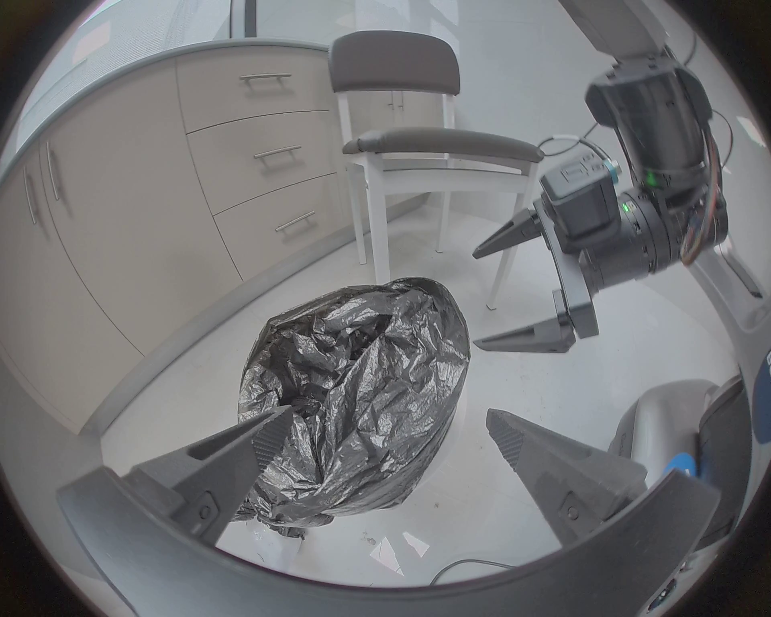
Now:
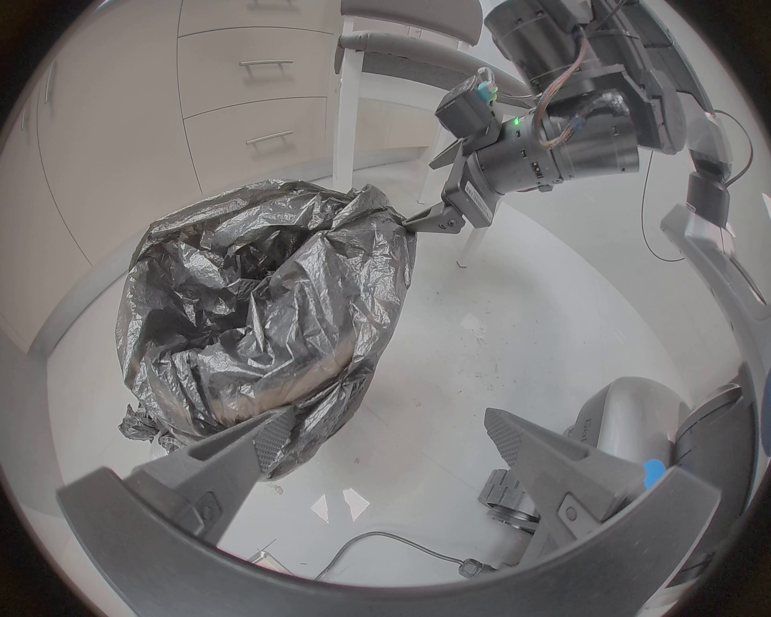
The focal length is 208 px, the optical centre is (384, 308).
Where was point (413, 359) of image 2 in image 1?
[468, 408]
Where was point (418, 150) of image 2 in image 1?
[422, 196]
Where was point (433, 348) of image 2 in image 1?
[484, 395]
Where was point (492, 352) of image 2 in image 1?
[536, 385]
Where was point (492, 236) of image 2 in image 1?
[512, 269]
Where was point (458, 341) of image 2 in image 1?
[504, 383]
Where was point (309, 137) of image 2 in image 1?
[328, 213]
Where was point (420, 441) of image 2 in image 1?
[487, 479]
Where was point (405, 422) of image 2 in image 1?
[472, 465]
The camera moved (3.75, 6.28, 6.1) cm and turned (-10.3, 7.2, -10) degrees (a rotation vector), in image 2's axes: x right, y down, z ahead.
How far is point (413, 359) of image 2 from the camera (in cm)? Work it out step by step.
In image 1: (468, 408)
Lens distortion: too large to triangulate
Estimated depth: about 37.9 cm
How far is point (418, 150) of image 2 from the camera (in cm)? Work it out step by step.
In image 1: (422, 196)
Lens distortion: too large to triangulate
Estimated depth: about 109.0 cm
